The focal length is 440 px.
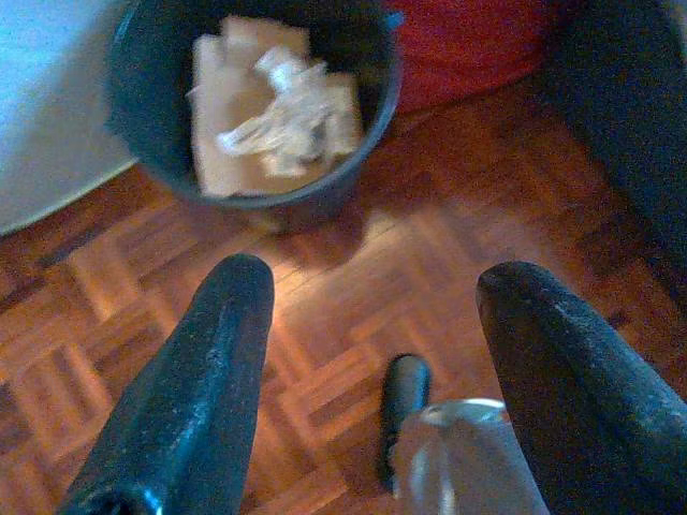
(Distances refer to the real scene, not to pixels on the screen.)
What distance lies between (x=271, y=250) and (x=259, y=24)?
326mm

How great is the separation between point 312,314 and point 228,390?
24.72 inches

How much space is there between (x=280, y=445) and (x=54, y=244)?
0.51 metres

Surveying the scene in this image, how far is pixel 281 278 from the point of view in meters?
0.70

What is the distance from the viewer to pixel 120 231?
72.6 centimetres

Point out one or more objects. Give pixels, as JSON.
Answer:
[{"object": "black bin", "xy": [269, 197]}]

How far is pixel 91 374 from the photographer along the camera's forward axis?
2.280 feet

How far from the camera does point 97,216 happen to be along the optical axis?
2.405 feet

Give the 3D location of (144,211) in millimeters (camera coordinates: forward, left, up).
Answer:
(728, 332, 74)

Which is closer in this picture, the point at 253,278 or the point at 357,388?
the point at 253,278

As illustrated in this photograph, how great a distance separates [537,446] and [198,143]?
1.851 feet

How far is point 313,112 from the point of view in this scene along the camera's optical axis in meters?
0.56

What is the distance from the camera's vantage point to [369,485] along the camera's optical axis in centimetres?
63.9

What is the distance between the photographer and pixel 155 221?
2.376 ft

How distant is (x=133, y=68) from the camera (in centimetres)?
49.0

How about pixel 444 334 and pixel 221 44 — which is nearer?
pixel 221 44

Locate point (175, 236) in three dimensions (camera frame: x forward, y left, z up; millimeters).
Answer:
(719, 276, 32)
